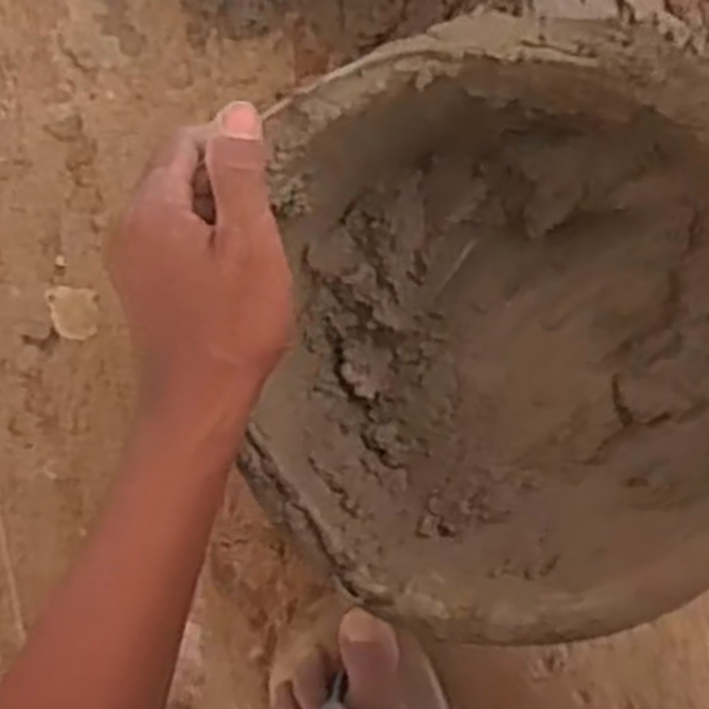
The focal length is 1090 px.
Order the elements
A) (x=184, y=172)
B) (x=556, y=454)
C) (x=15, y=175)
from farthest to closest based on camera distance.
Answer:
(x=15, y=175) → (x=556, y=454) → (x=184, y=172)

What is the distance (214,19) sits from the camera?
2.001 feet

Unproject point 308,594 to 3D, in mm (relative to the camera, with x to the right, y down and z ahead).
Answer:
(-27, 138, 632)

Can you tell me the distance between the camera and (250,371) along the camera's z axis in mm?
433

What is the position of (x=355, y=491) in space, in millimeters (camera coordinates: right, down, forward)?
(0, 64, 512)

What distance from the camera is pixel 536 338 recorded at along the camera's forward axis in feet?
1.687

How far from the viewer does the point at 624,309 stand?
0.499 metres

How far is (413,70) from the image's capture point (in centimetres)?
45.8

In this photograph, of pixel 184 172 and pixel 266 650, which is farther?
pixel 266 650

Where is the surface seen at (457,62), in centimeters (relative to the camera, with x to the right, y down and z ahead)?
(4.1, -12.0, 45.2)

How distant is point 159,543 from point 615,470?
20.8 centimetres

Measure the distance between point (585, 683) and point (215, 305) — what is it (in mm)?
345

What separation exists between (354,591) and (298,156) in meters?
0.188

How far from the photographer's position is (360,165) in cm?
51.7

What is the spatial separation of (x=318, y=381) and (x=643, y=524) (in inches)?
6.47

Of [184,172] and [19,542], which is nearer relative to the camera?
[184,172]

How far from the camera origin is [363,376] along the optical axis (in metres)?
0.541

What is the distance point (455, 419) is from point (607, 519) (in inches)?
3.31

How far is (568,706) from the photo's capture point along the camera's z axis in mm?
632

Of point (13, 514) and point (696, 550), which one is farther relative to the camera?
point (13, 514)

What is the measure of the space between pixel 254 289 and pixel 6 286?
26.7 cm

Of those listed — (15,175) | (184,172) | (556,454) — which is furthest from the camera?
(15,175)

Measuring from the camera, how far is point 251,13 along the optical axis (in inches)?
23.71
